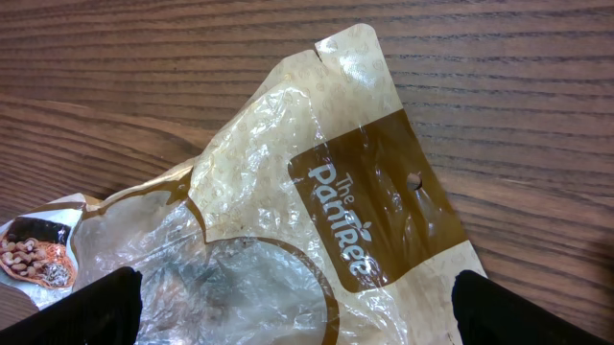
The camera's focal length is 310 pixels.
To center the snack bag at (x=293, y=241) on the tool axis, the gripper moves 0.6 centimeters left and 2.3 centimeters down.
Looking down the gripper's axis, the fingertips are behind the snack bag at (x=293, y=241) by 5.2 centimeters.
